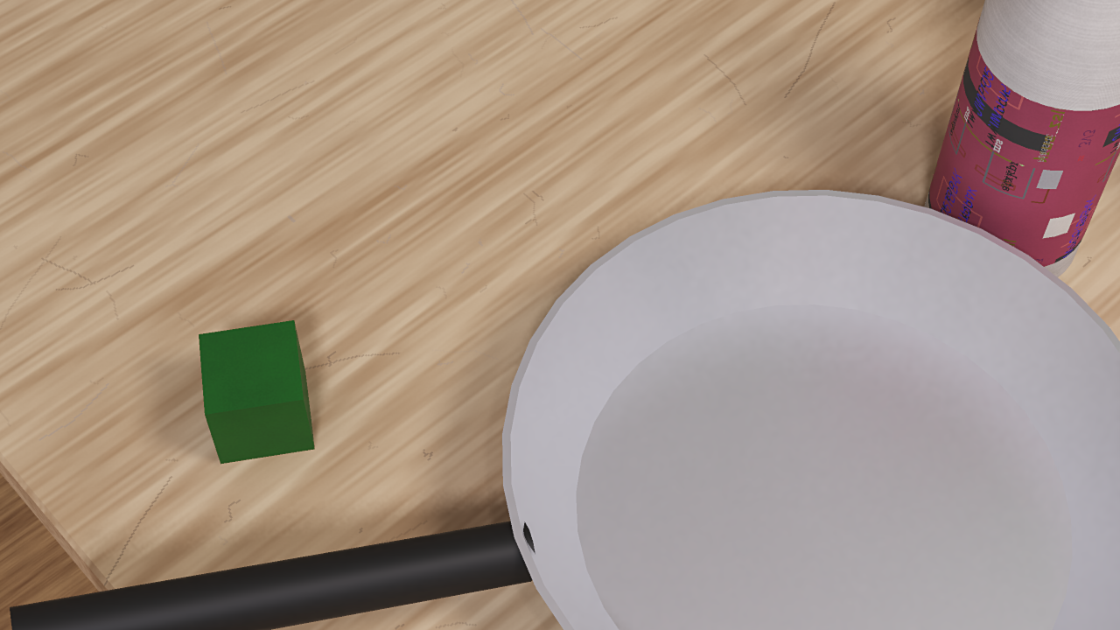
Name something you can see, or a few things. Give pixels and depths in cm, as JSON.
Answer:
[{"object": "cube", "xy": [255, 392], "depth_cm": 62.0}]

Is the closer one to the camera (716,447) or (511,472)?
(511,472)

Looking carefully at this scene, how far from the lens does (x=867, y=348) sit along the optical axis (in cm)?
67.1

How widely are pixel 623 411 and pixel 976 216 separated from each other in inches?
6.33

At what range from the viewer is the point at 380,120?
2.442 ft

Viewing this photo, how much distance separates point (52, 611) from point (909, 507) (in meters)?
0.31

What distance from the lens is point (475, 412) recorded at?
0.66 metres

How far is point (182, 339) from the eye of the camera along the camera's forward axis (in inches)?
26.64

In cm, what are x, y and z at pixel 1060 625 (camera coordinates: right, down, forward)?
(17.9, 11.1, 60.0)

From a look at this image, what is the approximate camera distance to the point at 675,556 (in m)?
0.62

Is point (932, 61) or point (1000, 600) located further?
point (932, 61)

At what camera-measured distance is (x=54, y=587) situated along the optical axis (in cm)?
141.6

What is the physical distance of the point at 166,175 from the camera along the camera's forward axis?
2.381 ft

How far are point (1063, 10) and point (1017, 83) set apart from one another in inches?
1.32

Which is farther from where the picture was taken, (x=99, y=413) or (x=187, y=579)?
(x=99, y=413)

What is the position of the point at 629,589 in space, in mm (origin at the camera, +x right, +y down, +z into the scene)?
(25, 100, 610)

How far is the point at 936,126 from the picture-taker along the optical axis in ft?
2.44

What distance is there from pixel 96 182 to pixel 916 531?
0.37 m
